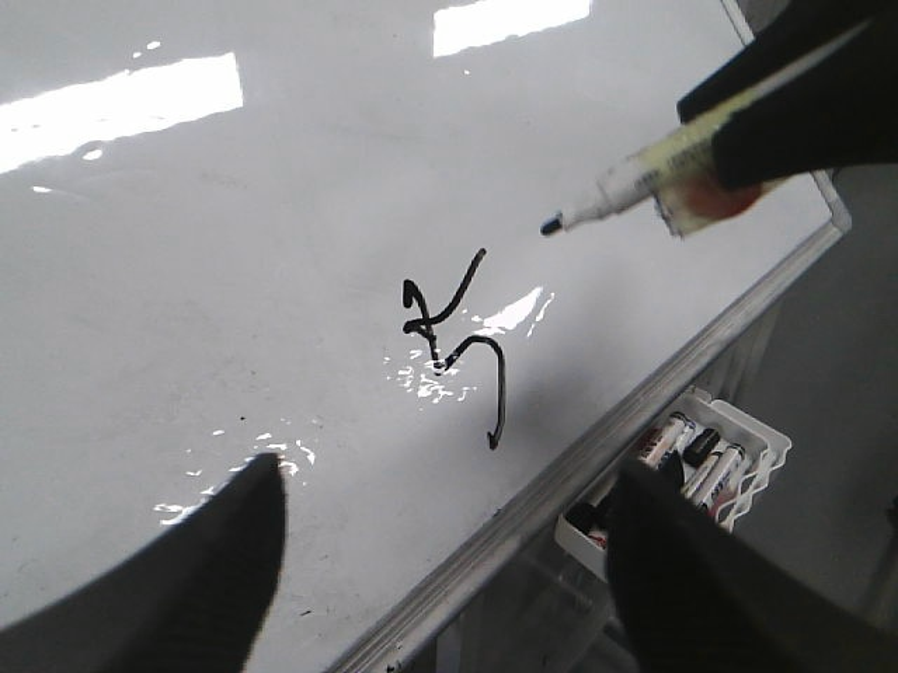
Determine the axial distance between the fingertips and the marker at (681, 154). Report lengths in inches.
approximately 5.2 in

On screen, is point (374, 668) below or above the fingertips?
below

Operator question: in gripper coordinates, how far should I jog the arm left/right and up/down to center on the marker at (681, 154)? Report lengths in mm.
right by 77 mm, then up by 39 mm

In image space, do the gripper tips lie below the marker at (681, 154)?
yes

